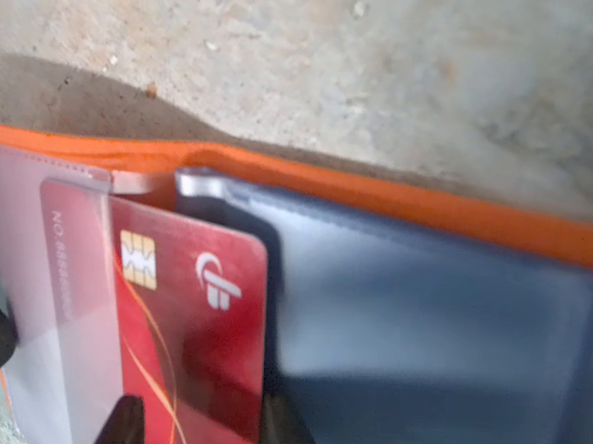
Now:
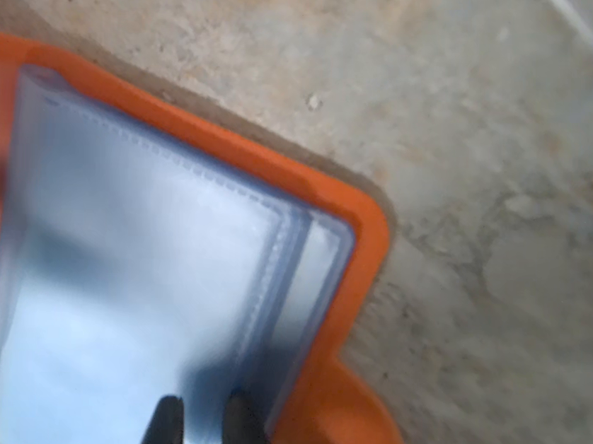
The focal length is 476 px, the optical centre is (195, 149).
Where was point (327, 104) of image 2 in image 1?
[373, 7]
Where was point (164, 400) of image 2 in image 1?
moved
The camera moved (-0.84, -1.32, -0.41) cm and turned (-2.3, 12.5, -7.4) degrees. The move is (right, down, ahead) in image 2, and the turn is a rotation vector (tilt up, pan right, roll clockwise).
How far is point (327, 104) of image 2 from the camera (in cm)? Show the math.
In image 1: (373, 7)
Lens distortion: small, but non-square pixels can throw off triangulation
Estimated depth ≈ 7.8 cm
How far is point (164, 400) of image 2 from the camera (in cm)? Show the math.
In image 1: it moved, so can't triangulate
Estimated depth ≈ 8.6 cm
